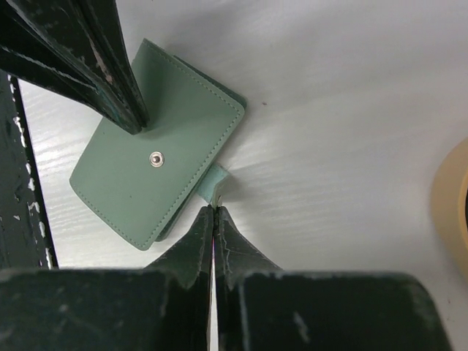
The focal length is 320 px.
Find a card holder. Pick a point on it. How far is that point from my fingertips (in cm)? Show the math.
Where the fingertips would meet: at (213, 212), depth ~ 15.0 cm
Card holder: at (140, 172), depth ~ 18.6 cm
Forward = object depth - fingertip depth = 18.6 - 15.0 = 3.6 cm
Right of the fingertips ~ -4.4 cm
Down from the fingertips ~ -1.9 cm
Distance = sqrt(forward**2 + right**2 + down**2) = sqrt(3.6**2 + (-4.4)**2 + (-1.9)**2) = 6.0 cm
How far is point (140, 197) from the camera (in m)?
0.19
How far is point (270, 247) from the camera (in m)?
0.18
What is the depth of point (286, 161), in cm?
17.8
